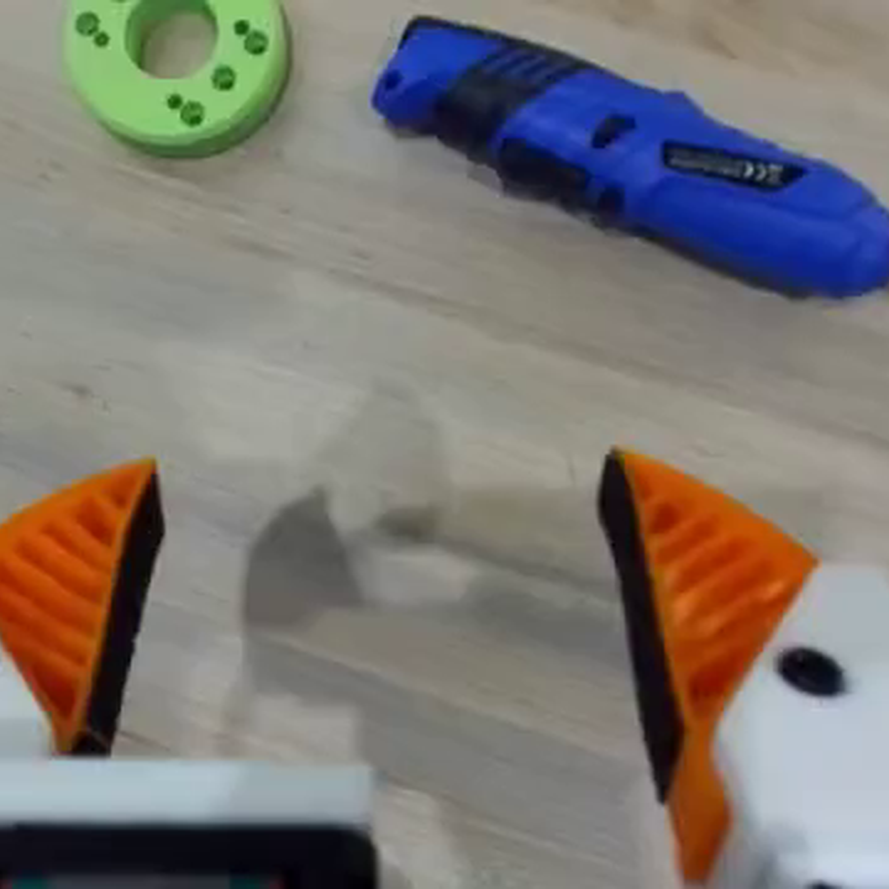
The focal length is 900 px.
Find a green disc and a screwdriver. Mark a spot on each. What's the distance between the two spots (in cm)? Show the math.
Green disc: at (181, 114), depth: about 36.0 cm
Screwdriver: at (598, 144), depth: about 33.0 cm
Gap across the image: about 16.0 cm
Depth gap = 36.0 - 33.0 = 3.0 cm
Distance = sqrt(gap across the image^2 + depth gap^2) = sqrt(16.0^2 + 3.0^2) = 16.3 cm
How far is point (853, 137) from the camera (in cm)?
36.6
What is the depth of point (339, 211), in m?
0.37
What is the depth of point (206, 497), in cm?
36.7
